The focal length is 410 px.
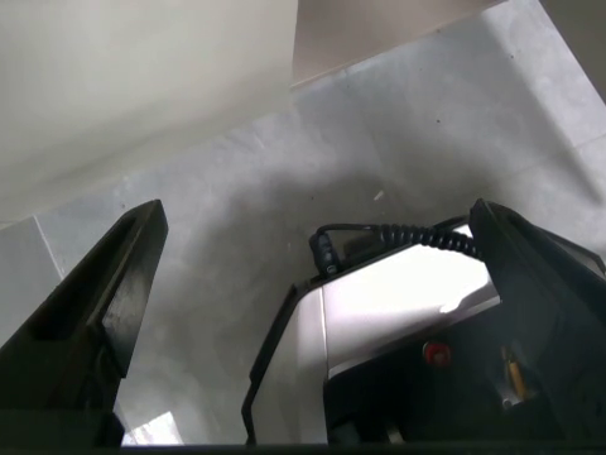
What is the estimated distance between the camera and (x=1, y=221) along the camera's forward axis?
0.49m

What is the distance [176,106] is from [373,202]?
0.38m

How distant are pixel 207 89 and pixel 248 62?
0.146 ft

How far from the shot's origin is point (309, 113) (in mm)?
630

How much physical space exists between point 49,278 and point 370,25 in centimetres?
57.6

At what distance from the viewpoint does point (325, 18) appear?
1.693 ft

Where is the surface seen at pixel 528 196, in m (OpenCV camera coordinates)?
(0.377, -0.052, 0.696)

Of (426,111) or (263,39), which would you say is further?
(426,111)

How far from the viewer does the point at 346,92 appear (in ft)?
2.08

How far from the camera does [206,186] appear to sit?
624mm

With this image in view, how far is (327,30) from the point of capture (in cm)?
51.9

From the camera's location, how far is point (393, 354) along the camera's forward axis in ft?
1.70

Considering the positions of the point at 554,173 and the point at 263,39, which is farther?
the point at 554,173

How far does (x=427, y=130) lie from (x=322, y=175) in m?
0.18

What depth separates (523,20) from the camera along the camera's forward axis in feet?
2.14

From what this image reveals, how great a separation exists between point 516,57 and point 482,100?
86 millimetres

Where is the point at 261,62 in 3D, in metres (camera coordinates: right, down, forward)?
(-0.036, -0.142, 0.354)

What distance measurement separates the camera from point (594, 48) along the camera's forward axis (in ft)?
1.76

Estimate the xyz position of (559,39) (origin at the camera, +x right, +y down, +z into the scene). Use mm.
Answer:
(410, -300, 664)

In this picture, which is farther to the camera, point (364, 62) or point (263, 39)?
point (364, 62)

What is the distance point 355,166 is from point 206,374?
40.9 cm
